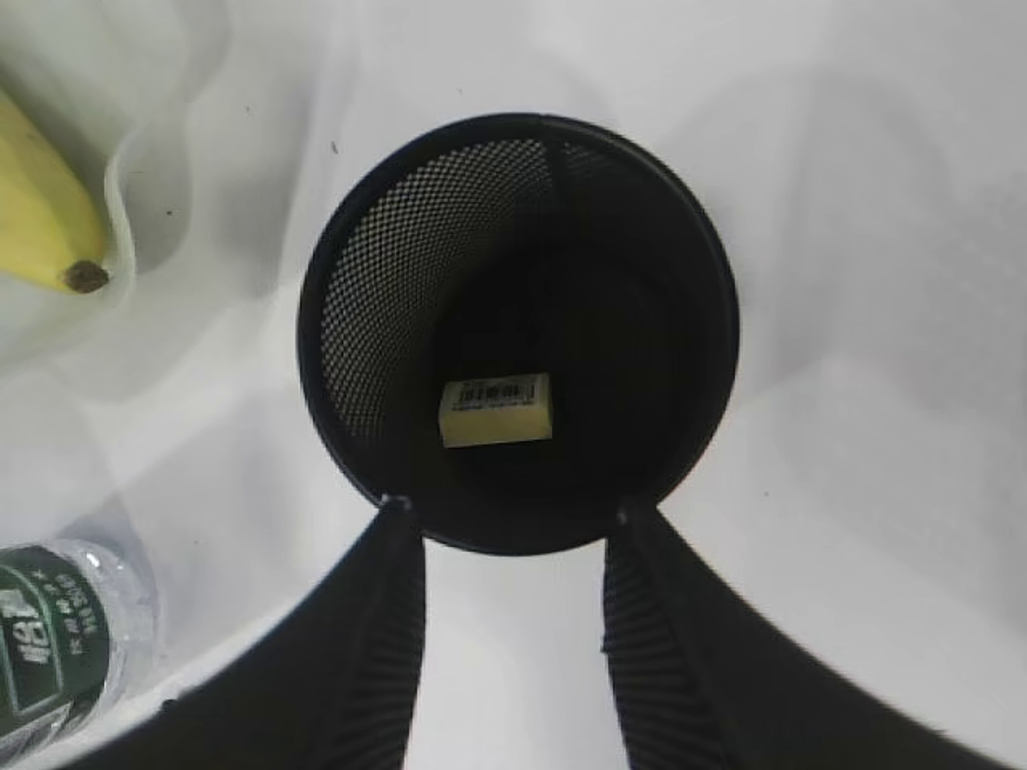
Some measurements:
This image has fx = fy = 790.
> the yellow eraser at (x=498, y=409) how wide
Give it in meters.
0.032
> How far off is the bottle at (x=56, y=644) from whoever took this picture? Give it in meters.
0.211
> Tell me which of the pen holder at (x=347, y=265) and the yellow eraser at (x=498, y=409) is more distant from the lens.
yellow eraser
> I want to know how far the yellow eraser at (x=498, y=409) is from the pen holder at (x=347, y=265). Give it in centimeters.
7.6
